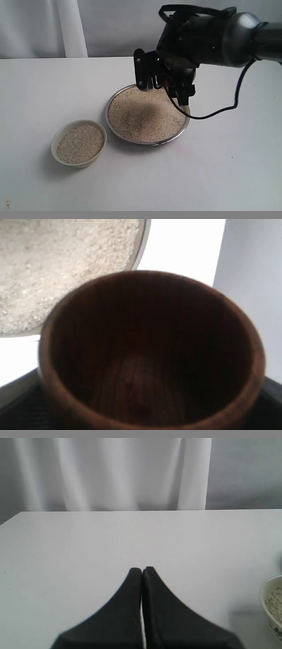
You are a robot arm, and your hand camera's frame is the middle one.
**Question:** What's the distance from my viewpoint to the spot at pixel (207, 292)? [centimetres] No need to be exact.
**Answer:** 9

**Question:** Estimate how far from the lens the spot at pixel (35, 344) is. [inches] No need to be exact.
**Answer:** 9

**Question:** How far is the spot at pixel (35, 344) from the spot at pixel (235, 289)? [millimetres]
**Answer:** 370

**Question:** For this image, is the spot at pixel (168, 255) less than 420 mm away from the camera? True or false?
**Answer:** true

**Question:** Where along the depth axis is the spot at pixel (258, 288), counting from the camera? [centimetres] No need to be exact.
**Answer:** 40

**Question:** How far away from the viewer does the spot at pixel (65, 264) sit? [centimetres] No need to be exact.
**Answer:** 21

